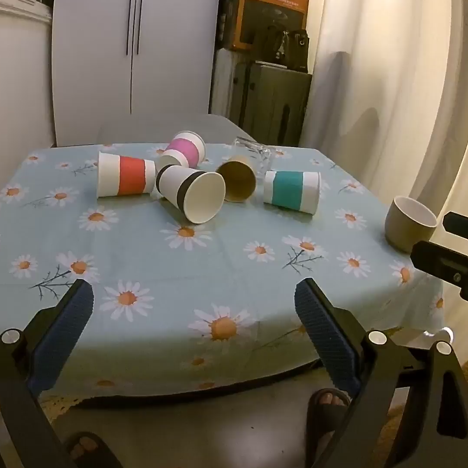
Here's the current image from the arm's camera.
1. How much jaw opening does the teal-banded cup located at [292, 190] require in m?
approx. 0.060 m
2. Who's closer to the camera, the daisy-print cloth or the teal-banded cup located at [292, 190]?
the daisy-print cloth
